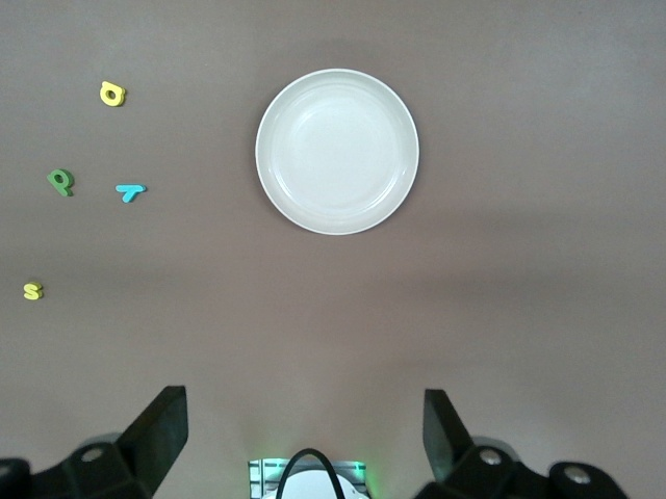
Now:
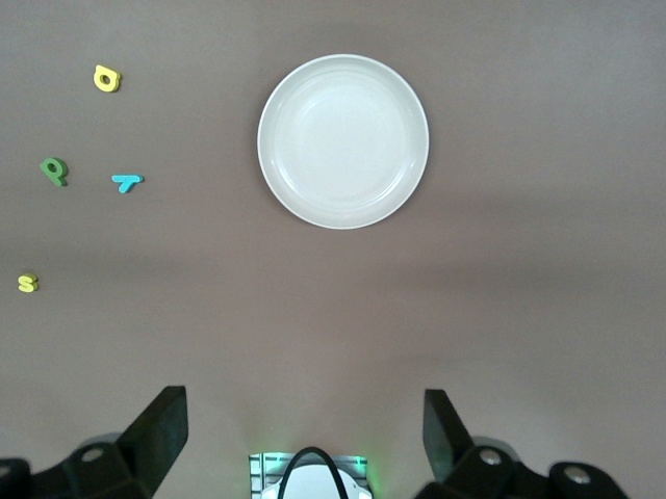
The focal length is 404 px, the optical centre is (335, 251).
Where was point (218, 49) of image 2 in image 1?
[217, 65]
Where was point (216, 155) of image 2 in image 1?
[216, 165]
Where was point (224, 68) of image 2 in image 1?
[223, 82]
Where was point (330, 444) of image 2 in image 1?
[329, 449]
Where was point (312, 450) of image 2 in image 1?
[310, 452]
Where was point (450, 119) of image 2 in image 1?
[439, 128]
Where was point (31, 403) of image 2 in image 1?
[34, 411]
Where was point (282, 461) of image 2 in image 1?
[281, 467]
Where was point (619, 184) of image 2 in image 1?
[604, 189]
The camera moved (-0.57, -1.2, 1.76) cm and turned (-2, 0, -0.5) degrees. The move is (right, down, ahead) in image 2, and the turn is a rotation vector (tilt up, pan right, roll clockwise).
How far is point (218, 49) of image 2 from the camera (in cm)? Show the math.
Match in image 1: (217, 65)
Lens distortion: small
Corrected for the turn = (217, 65) rotated by (2, 0, 0.5) degrees = (217, 47)
Parallax in y = 47 - 49 = -2 px, too small to triangulate
Depth: about 45.2 cm
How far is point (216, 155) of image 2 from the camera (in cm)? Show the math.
Match in image 1: (216, 165)
Lens distortion: small
Corrected for the turn = (216, 165) rotated by (2, 0, 0.5) degrees = (216, 149)
Parallax in y = 149 - 155 = -6 px, too small to triangulate
Depth: about 49.4 cm
